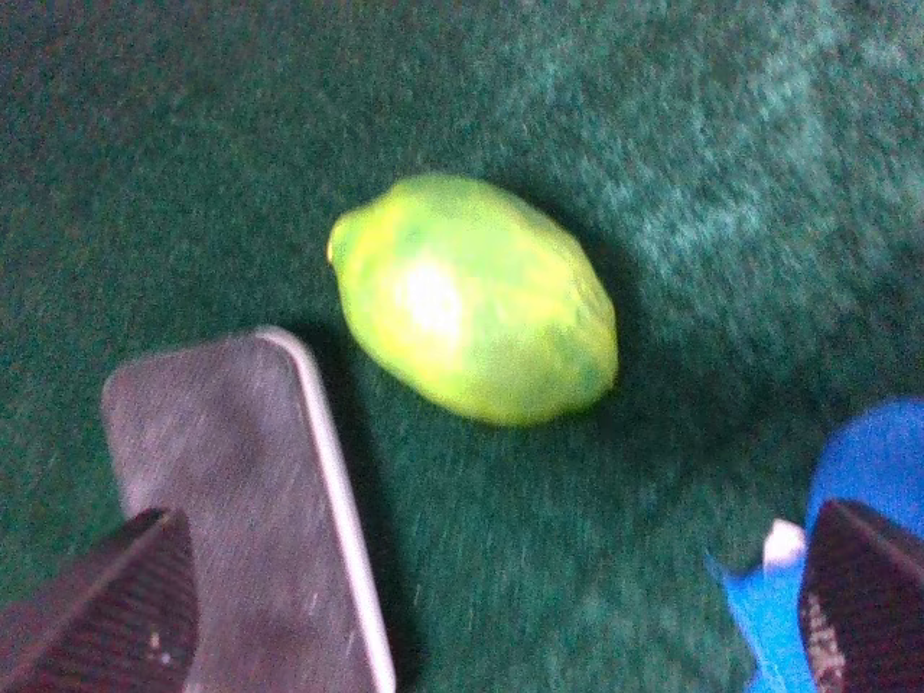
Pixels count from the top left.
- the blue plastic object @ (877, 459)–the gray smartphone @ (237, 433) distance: 7.5 inches.
